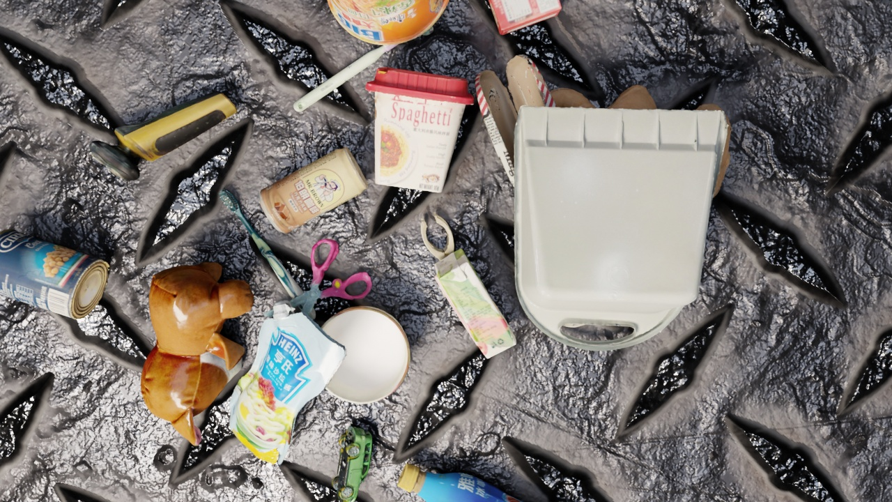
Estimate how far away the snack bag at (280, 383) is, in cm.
74.1
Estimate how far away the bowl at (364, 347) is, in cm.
76.2
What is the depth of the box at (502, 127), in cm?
73.7
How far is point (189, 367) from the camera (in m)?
0.676
